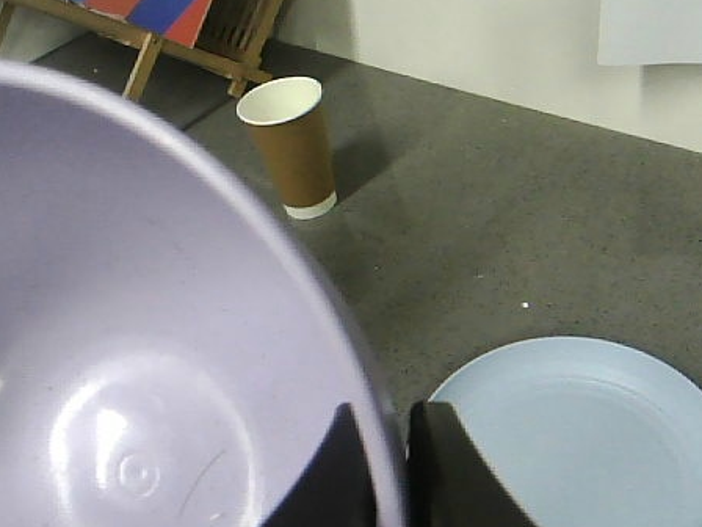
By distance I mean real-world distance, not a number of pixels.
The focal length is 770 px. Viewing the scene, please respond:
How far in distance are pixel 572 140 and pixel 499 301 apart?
0.849 ft

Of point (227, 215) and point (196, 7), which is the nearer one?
point (227, 215)

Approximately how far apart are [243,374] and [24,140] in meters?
0.059

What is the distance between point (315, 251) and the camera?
79.1cm

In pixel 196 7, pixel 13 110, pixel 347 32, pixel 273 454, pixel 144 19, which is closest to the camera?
pixel 13 110

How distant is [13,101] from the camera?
128 mm

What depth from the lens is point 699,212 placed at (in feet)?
2.346

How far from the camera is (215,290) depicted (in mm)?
152

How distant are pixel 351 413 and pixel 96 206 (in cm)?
6.9

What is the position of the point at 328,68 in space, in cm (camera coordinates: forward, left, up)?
(110.0, 3.2, 27.5)

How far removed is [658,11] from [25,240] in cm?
66.4

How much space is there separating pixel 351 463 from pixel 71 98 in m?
0.072

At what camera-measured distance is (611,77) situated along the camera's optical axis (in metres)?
0.808

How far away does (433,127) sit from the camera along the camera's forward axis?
3.028 feet

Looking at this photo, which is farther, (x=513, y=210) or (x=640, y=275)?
(x=513, y=210)

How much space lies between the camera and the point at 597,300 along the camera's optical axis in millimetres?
657

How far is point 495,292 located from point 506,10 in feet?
1.147

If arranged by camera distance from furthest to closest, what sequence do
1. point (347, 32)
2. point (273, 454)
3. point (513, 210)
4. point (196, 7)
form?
1. point (347, 32)
2. point (196, 7)
3. point (513, 210)
4. point (273, 454)

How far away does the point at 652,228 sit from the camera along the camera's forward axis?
28.04 inches

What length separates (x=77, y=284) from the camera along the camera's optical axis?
16.3cm

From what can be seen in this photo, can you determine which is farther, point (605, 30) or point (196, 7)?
point (196, 7)

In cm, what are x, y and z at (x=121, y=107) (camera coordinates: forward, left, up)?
(12.1, 3.5, 2.4)

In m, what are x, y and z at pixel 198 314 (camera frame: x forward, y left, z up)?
(0.158, 0.031, -0.010)
